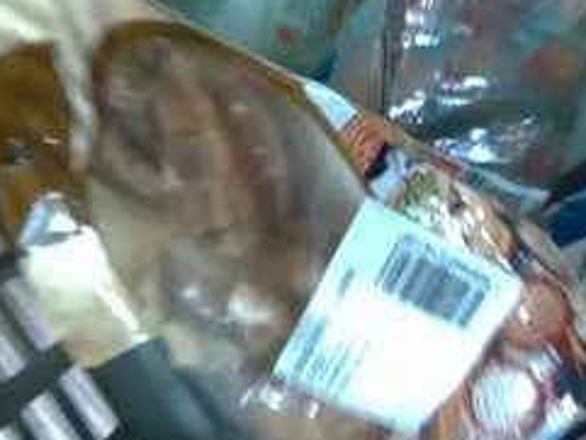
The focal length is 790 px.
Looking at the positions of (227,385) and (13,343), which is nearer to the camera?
(227,385)

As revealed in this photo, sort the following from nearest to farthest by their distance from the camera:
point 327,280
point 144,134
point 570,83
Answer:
point 327,280 → point 144,134 → point 570,83

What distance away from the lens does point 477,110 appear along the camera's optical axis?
0.24 meters

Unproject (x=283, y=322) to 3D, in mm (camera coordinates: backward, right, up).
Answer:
(-198, -2, -25)

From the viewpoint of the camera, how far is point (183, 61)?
20.5 centimetres

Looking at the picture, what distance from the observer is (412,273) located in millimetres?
188

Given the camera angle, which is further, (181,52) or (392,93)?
(392,93)

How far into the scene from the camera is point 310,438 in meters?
0.21

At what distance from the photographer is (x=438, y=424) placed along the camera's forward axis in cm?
20.4

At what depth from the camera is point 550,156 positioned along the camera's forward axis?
0.814 ft

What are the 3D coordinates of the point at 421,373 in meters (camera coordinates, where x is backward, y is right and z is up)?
(-0.197, 0.032, -0.038)

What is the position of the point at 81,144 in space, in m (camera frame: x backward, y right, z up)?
(-0.238, -0.063, 0.023)

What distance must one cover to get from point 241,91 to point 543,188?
11.1cm

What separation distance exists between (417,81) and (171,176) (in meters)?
0.08

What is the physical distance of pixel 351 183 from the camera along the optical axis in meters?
0.19

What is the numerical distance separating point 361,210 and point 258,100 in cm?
3.8

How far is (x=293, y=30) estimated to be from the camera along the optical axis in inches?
9.57

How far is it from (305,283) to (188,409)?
11.4 cm

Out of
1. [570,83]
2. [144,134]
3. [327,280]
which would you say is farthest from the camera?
[570,83]

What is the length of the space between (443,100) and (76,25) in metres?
0.11

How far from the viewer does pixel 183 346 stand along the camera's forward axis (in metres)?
0.21
